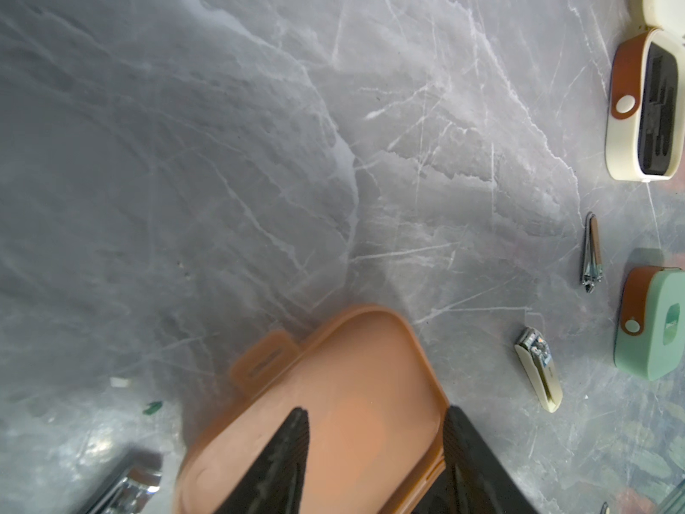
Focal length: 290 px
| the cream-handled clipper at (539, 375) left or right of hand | Right |
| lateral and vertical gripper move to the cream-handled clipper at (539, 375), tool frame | Right by 0.118 m and down by 0.082 m |
